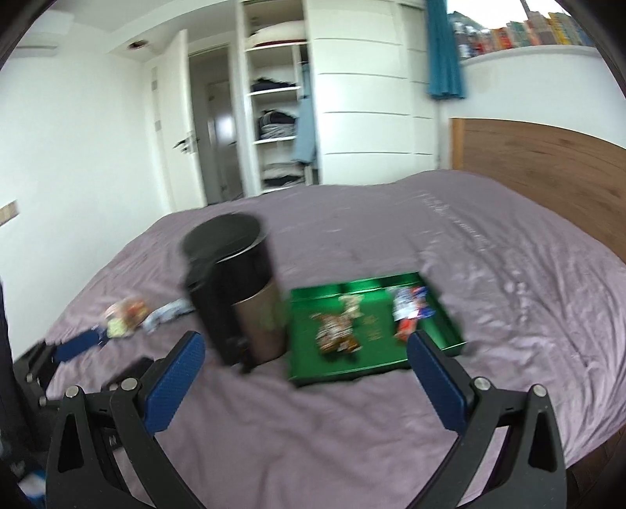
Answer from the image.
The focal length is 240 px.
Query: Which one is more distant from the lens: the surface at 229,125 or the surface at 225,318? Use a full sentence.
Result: For the surface at 229,125 versus the surface at 225,318, the deeper object is the surface at 229,125.
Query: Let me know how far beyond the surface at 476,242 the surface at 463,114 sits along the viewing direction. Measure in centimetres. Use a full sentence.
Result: The surface at 463,114 is farther from the camera than the surface at 476,242 by 52.5 cm.
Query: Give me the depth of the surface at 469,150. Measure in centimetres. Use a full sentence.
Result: The range from the camera to the surface at 469,150 is 111.7 cm.
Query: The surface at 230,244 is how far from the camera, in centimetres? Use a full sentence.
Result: Relative to the camera, the surface at 230,244 sits at a depth of 28.8 cm.
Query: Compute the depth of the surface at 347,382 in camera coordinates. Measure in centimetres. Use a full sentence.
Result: From the viewpoint of this photo, the surface at 347,382 is 32.3 cm away.
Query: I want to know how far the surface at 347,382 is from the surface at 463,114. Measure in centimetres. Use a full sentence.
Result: The direct distance between the surface at 347,382 and the surface at 463,114 works out to 170.4 cm.
